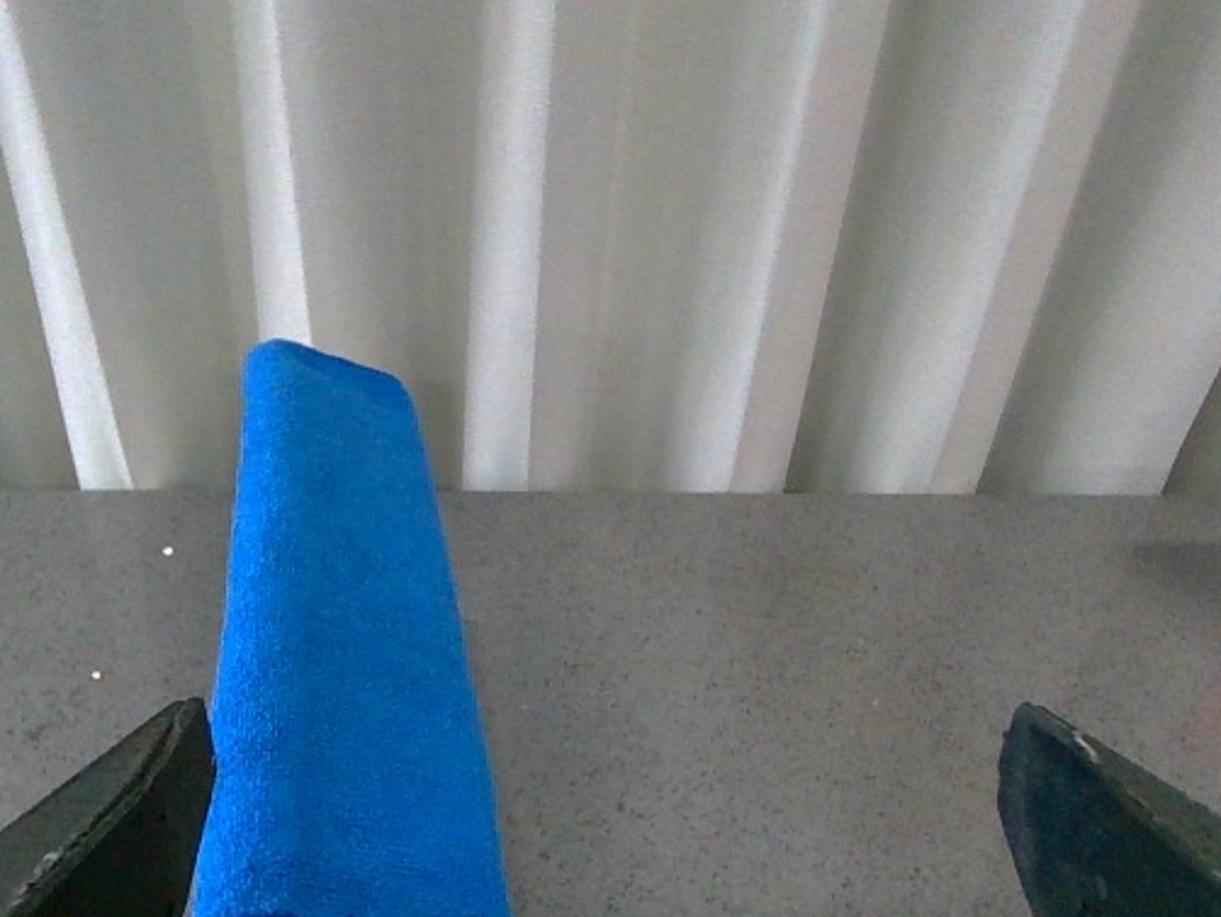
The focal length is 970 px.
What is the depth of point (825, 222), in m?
0.64
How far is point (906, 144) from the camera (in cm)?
63.8
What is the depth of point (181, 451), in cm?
71.5
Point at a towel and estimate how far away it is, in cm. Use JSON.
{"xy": [351, 672], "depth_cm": 33.9}
